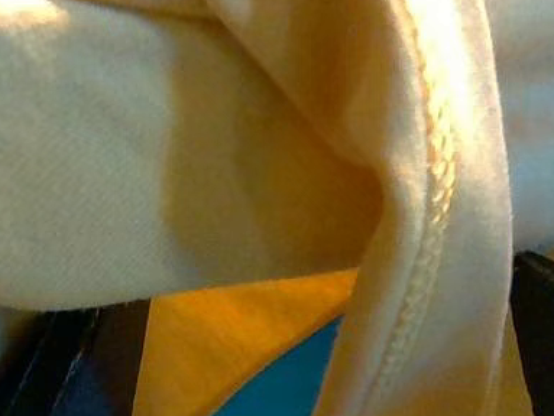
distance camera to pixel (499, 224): 7.5 cm.
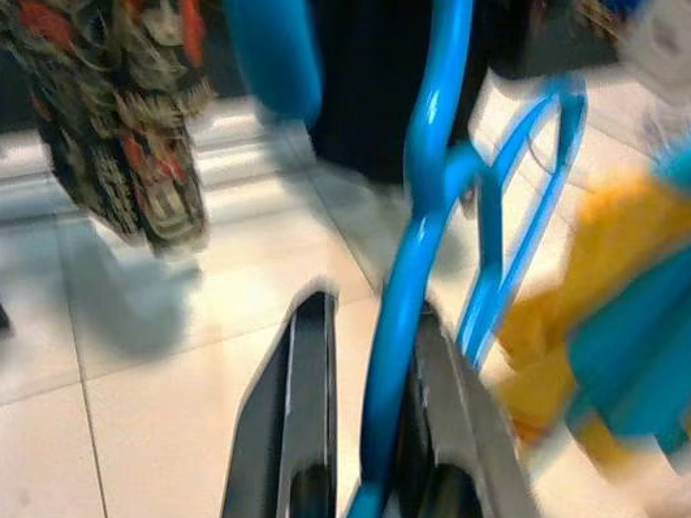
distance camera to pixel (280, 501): 6.4 cm.
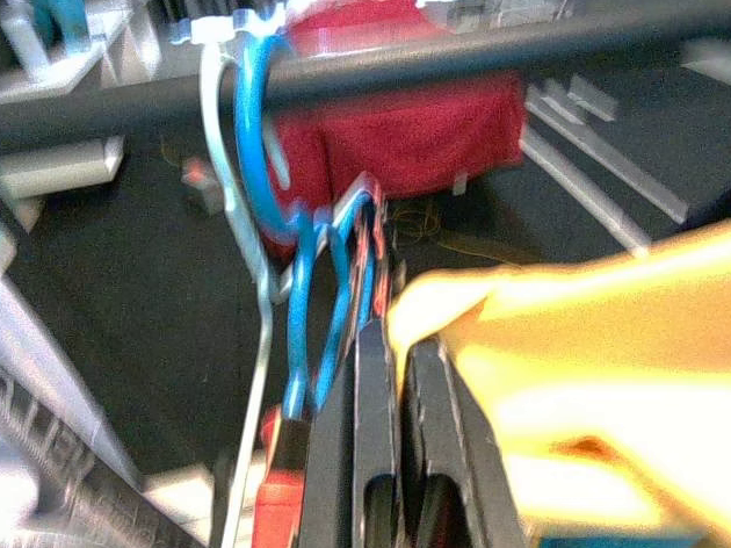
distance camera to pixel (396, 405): 7.8 cm.
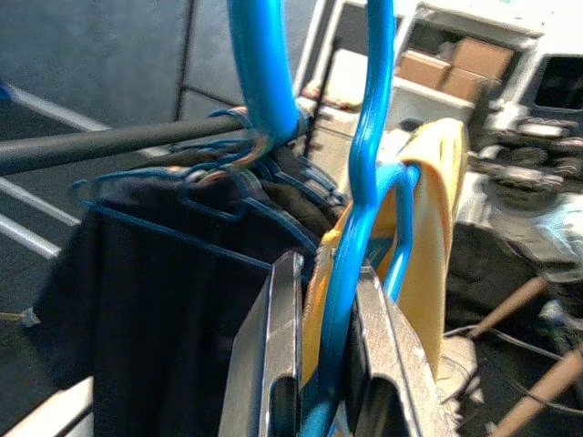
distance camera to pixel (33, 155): 20.3 cm.
